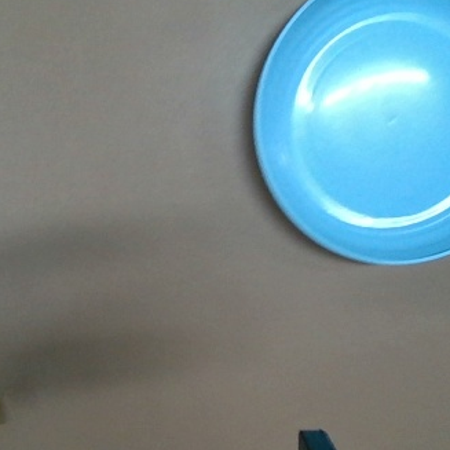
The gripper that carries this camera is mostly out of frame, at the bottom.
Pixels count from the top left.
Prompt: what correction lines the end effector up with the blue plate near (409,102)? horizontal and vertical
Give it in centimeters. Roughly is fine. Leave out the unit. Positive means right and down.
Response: (17, -13)

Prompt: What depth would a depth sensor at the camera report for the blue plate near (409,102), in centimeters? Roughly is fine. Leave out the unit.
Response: 36

